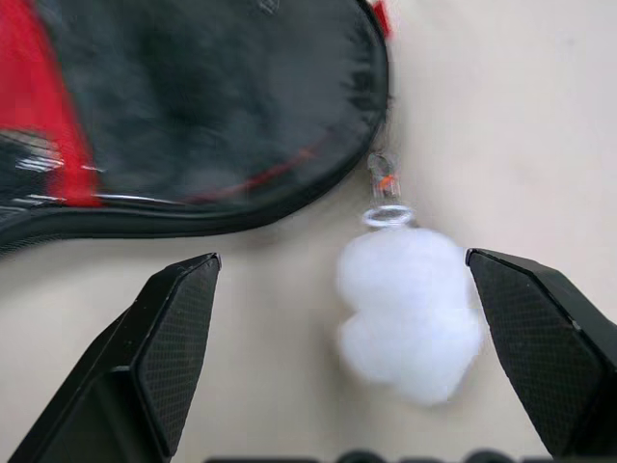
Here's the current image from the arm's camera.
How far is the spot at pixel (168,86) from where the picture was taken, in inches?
It's about 6.3 in away.

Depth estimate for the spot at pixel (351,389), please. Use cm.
Close to 14.0 cm.

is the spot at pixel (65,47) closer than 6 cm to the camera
No

